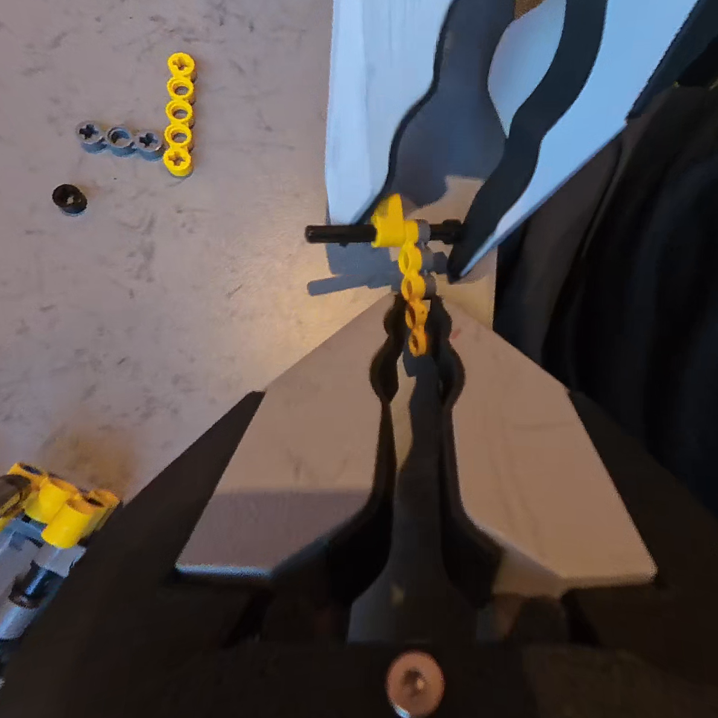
Based on this photo, what's the distance between the grey beam at (120, 137) and the yellow connector at (391, 222) in centimetres? ~8.9 centimeters
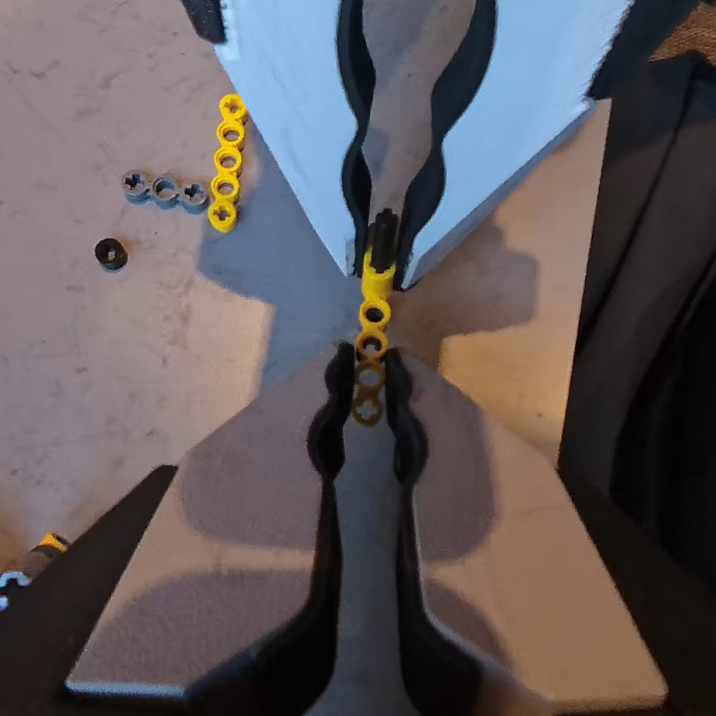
Based on this photo, what's the distance between the short grey three-hole beam at (164, 191) and the grey mottled tabletop at (24, 312) in centimetres? ~5.0 centimeters
